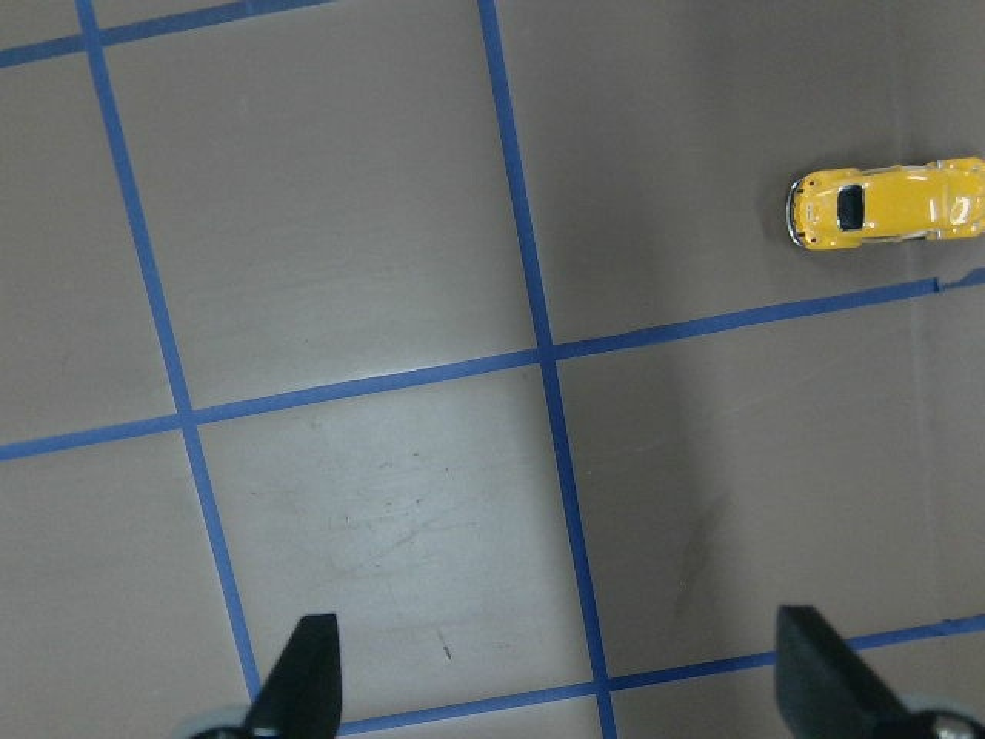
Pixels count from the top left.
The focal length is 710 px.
### What lateral and vertical jog brings the TCP onto the line toward the car in cm? No need to be exact.
The offset is 19 cm to the right and 13 cm up.

### How much more must the gripper move forward for its fingers to be level with the car in cm? No need to be exact.
27 cm ahead.

